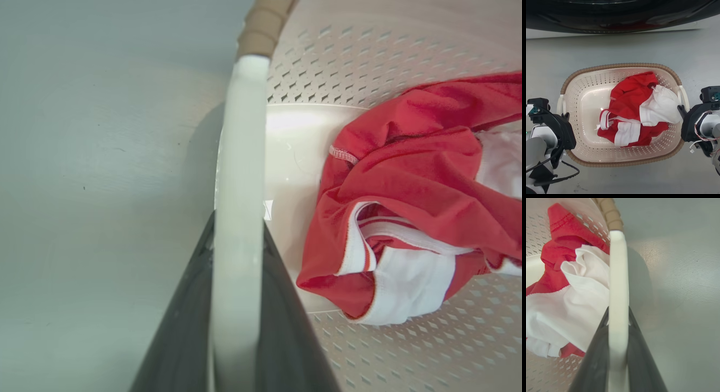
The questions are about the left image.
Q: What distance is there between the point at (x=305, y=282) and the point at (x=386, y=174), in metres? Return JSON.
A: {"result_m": 0.096}
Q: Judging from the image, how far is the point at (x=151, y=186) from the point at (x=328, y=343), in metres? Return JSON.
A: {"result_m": 0.184}
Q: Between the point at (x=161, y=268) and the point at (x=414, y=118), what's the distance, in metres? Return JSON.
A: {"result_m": 0.224}
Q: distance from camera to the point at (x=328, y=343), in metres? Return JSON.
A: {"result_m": 0.215}
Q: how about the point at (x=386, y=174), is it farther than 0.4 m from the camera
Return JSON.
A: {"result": false}
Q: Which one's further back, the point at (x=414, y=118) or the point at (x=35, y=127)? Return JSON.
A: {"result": "point at (x=414, y=118)"}
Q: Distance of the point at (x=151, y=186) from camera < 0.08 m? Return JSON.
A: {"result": false}
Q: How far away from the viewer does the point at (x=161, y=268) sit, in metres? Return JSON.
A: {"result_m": 0.206}
